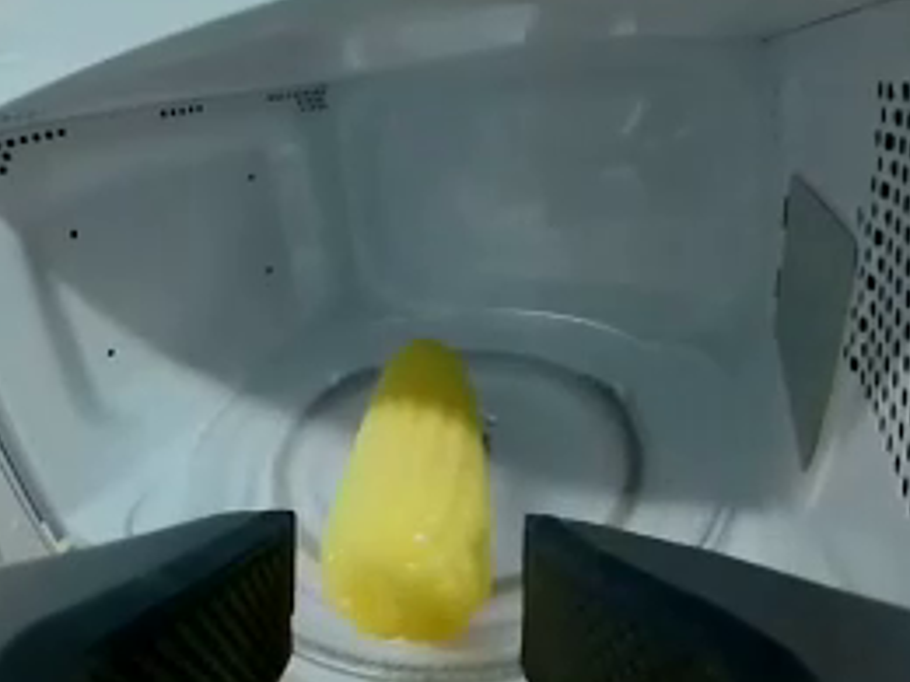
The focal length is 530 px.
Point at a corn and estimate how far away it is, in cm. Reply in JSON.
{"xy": [407, 529], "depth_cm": 14.1}
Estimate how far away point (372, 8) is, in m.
0.08
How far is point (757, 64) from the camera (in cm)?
23.6
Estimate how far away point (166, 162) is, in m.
0.28
